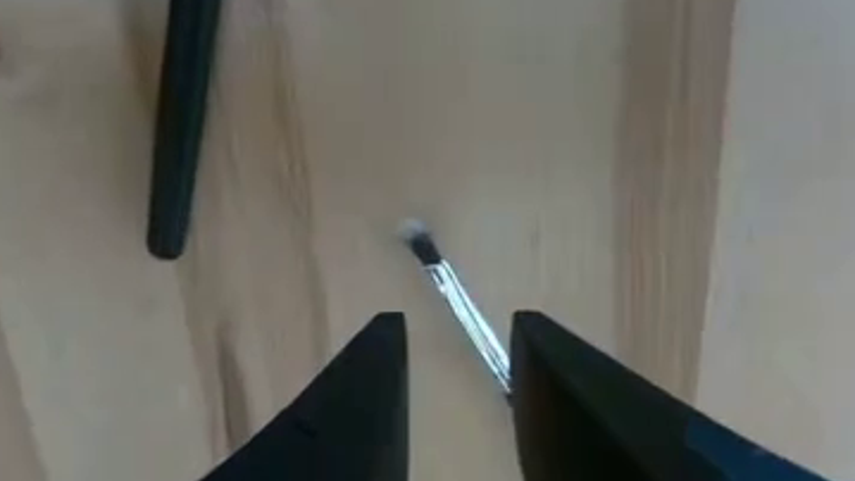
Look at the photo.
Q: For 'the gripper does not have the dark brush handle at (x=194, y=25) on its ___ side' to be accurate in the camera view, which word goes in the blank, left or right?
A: right
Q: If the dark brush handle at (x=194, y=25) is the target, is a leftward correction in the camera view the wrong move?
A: no
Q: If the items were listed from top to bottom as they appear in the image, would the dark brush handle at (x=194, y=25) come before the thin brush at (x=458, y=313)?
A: yes
